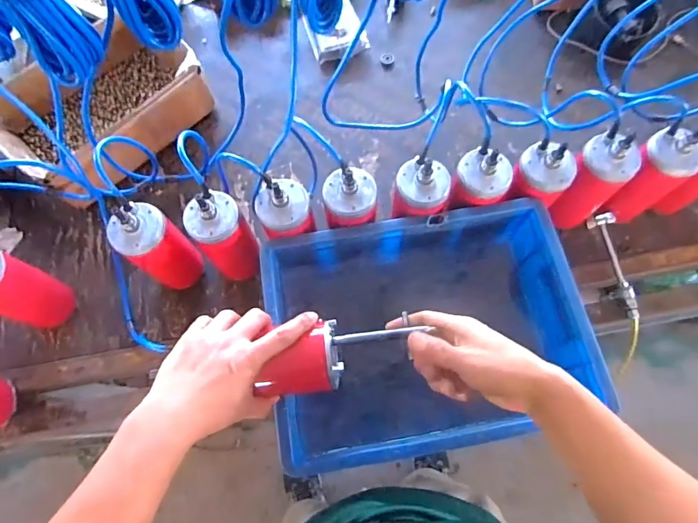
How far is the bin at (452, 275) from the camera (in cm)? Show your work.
Edge pixels: (274, 411), (600, 349)
Physical span ≈ 47.1 cm
Span in pixels = √((600 − 274)² + (411 − 349)²) = 332 px
Focal length ≈ 430 px
Depth = focal length × physical span ÷ span in pixels = 430 × 47.1 ÷ 332 = 61.0 cm
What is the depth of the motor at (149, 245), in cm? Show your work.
Edge pixels: (115, 208), (193, 285)
Physical span ≈ 16.3 cm
Span in pixels = √((193 − 115)² + (285 − 208)²) = 110 px
Depth = focal length × physical span ÷ span in pixels = 430 × 16.3 ÷ 110 = 63.7 cm
